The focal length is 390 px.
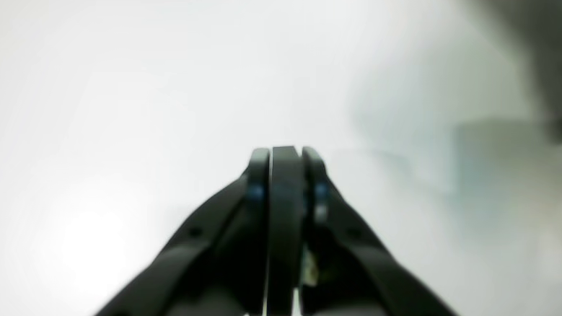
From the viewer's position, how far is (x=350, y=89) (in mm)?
189

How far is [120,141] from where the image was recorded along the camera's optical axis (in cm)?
20.0

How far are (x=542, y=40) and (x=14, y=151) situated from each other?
0.262m

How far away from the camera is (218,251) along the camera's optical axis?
0.084 meters

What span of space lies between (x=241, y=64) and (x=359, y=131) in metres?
0.065

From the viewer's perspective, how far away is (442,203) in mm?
197

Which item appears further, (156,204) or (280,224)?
(156,204)

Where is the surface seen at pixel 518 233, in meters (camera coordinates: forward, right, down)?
(0.198, 0.123, 0.039)

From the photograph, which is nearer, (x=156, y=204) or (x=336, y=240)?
(x=336, y=240)

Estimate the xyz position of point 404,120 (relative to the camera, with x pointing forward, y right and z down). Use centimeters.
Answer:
(19.1, 6.0, -1.8)

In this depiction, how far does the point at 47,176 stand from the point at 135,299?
170mm

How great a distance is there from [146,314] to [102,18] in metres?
0.166

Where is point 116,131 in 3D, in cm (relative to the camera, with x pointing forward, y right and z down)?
(19.9, -8.2, -1.3)

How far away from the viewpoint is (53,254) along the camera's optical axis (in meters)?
0.215

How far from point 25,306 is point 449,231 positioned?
243 mm

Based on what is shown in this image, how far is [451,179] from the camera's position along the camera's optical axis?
0.639ft

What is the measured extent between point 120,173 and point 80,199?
27 mm

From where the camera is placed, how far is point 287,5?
18.3 cm

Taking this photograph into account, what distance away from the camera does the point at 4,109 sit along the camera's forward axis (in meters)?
0.200

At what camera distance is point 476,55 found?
0.183 m
